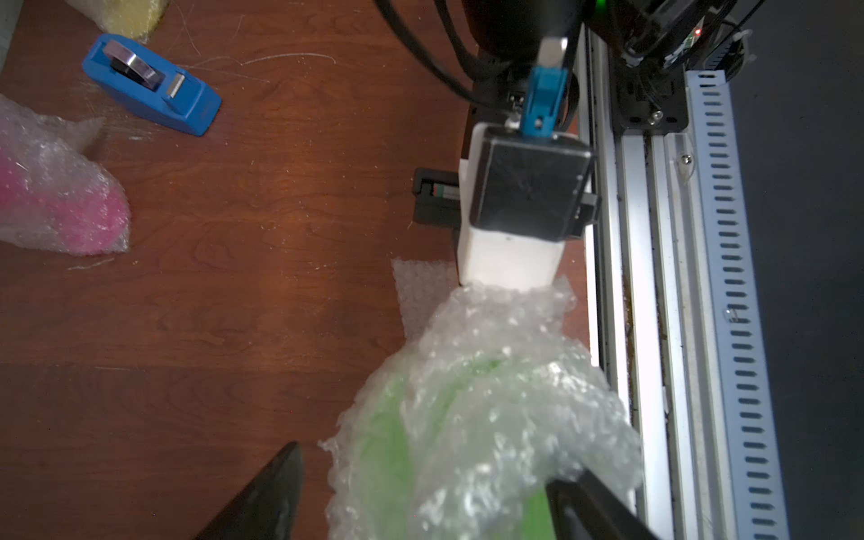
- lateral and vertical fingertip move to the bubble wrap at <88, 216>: 13 inches to the left / 0 inches up
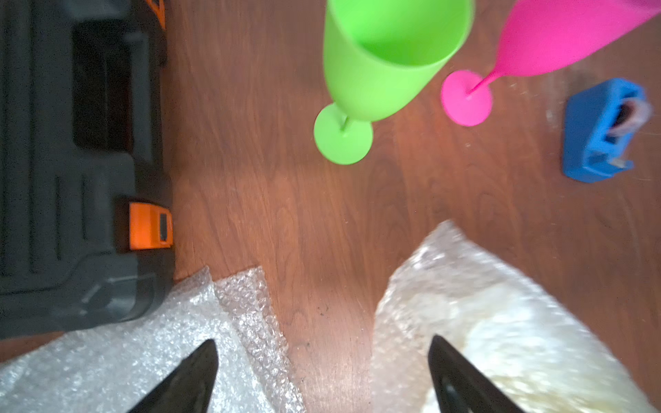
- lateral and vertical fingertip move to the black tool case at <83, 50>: 8 inches to the left / 4 inches up
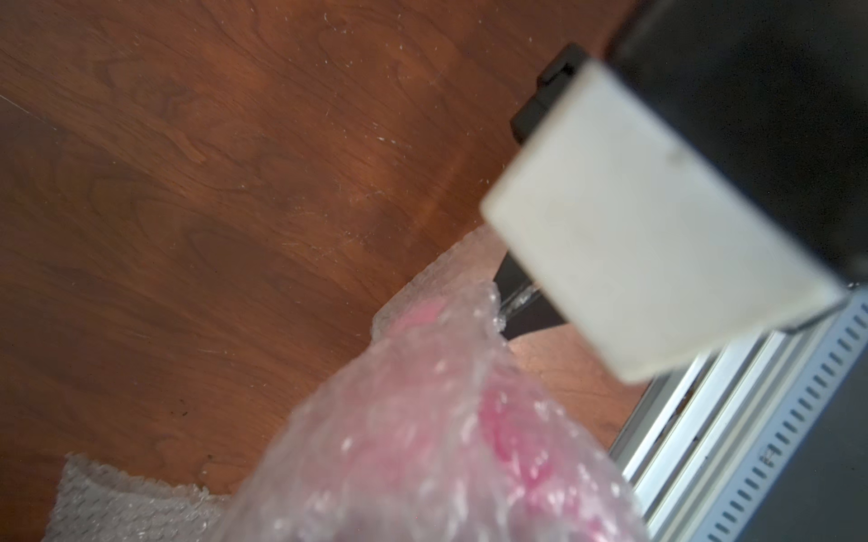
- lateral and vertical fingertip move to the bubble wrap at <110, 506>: 9 inches to the left / 5 inches down
